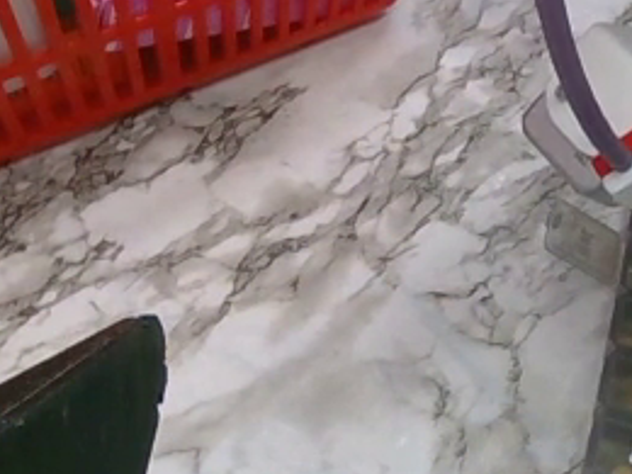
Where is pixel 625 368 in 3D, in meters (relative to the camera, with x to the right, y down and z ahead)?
(0.127, 0.054, 0.377)

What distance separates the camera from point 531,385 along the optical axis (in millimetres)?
398

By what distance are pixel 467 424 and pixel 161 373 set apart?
0.25 meters

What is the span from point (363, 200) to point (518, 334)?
3.87 inches

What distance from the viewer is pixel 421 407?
15.56 inches

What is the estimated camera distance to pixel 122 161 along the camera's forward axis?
0.47 meters

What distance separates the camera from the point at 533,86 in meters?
0.49

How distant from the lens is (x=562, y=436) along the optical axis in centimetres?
38.5

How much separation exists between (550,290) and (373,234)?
0.09 m

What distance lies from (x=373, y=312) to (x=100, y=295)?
0.386ft

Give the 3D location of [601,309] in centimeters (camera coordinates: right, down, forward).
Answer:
(12.8, 3.3, 41.6)

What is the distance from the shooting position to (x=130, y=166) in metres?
0.47

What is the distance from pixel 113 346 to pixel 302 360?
0.28 meters

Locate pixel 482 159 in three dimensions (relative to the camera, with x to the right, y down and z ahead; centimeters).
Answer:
(8.2, -3.8, 46.3)

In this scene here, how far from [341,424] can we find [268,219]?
10.5cm

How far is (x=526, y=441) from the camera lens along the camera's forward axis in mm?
385

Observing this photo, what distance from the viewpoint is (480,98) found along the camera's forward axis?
1.587 feet

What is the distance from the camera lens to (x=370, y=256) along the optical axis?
436mm
